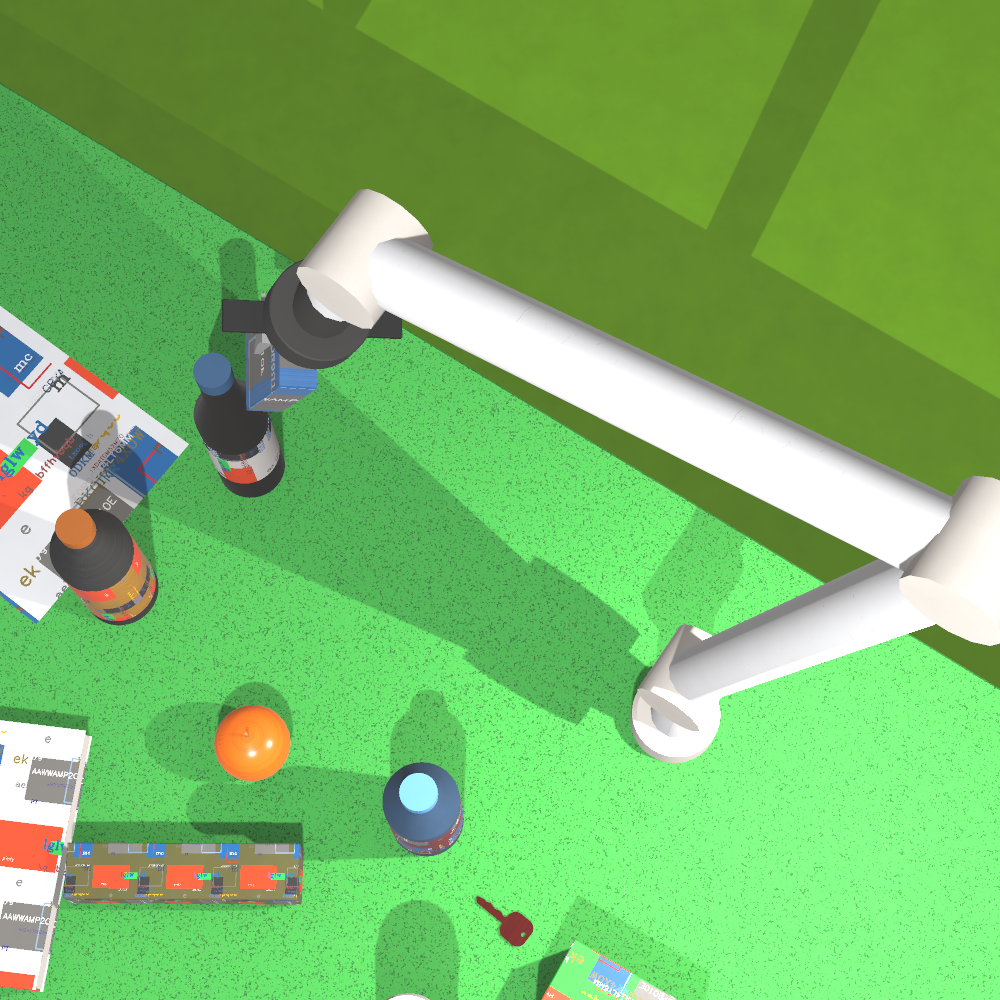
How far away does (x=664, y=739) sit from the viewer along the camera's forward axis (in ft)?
5.246

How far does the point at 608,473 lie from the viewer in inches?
67.33

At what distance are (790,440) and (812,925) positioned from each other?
729mm

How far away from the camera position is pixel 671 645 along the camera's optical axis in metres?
1.474

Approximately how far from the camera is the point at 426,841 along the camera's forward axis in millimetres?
1522

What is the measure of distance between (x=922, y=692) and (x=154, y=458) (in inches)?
28.08

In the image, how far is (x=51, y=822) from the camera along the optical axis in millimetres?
1593

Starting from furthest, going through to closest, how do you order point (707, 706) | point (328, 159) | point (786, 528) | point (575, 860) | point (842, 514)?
point (328, 159), point (786, 528), point (575, 860), point (707, 706), point (842, 514)

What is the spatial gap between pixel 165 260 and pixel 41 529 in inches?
11.07

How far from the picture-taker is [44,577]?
1.686 m

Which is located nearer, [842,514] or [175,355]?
[842,514]

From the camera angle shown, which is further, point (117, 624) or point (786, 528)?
point (786, 528)

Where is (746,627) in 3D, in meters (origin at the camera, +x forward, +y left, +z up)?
(1.267, -0.165, -0.085)

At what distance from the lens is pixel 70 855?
157.2cm

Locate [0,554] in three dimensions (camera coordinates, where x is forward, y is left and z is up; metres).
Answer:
(1.693, 0.446, -0.049)

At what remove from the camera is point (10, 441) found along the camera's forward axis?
172.6 centimetres

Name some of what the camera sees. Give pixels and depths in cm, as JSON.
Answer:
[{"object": "box", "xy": [184, 873], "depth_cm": 156.7}, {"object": "bottle", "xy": [423, 808], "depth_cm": 147.7}]

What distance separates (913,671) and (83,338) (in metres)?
0.810
